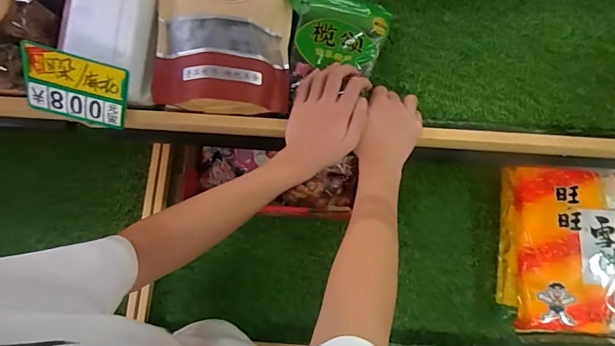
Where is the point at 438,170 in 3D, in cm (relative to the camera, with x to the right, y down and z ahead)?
(30.8, -0.7, 97.2)

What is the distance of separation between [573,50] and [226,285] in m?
0.783

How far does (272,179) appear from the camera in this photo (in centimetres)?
54.4

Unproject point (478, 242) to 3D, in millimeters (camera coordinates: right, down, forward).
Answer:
(390, 160, 946)

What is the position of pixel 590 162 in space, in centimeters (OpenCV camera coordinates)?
(42.1, -1.6, 61.7)

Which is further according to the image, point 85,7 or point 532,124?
point 532,124

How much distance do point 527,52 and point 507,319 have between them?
57.3cm

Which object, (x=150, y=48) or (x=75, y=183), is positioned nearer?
(x=150, y=48)

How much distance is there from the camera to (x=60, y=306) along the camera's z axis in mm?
358

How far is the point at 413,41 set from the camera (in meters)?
0.643

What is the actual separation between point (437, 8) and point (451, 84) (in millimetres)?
123

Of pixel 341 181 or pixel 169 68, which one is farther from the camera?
pixel 341 181

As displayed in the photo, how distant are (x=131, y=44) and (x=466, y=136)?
471mm

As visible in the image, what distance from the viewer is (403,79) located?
2.075ft

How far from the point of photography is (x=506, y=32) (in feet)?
2.103

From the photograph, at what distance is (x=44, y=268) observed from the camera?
37.5 centimetres

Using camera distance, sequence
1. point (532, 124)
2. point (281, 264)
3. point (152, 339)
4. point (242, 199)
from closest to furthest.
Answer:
point (152, 339) < point (242, 199) < point (532, 124) < point (281, 264)

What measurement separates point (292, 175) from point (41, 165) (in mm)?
774

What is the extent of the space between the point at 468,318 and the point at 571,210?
310 mm

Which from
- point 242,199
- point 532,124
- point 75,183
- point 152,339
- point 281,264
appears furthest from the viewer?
point 75,183

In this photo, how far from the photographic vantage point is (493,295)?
915mm

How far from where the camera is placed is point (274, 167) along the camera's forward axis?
1.802ft

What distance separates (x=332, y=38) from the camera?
596 millimetres
